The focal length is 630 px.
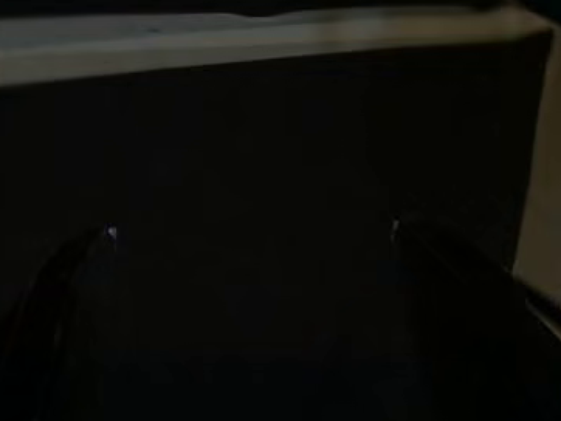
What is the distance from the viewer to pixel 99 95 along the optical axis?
1.682ft

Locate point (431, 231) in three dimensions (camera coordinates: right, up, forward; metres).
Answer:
(0.024, -0.003, 0.106)

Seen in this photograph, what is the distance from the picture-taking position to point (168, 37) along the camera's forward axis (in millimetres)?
521

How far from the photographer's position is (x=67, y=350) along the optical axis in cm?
7.9

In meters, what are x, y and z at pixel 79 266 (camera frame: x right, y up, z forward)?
(-0.029, -0.008, 0.090)

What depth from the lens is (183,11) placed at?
1.699 feet

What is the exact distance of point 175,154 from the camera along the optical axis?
557 mm

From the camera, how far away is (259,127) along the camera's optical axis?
1.910ft

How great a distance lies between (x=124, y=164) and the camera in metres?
0.541

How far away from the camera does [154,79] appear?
52.8 centimetres

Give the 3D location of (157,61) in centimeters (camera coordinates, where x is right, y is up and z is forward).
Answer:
(-10.6, 12.9, 52.4)

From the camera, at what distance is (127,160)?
540mm
